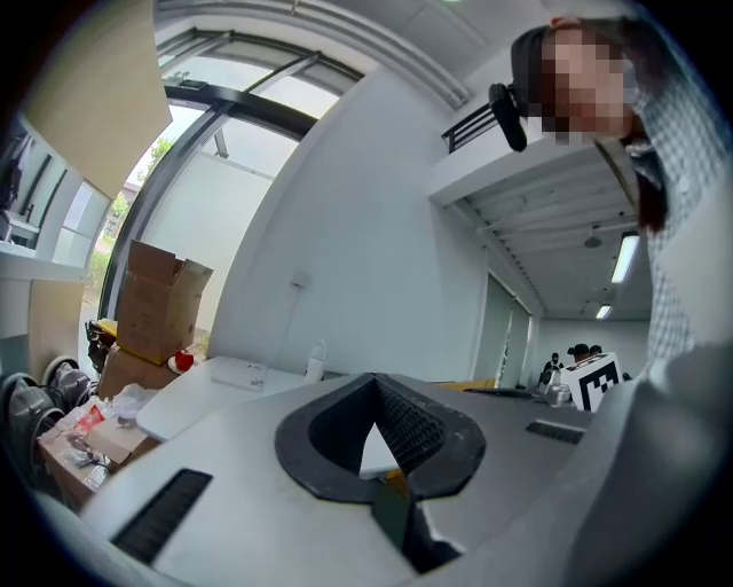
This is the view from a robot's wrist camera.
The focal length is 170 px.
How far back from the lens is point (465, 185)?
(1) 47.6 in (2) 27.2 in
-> 1
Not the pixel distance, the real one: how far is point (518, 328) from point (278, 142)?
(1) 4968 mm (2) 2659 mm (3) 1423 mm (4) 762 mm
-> 1
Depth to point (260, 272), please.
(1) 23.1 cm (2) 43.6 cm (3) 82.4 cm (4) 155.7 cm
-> 3
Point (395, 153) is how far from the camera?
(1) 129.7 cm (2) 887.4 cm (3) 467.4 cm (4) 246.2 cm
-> 1
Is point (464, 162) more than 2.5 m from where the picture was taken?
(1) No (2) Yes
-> 1
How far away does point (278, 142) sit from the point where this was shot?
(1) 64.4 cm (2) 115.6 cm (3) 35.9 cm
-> 2
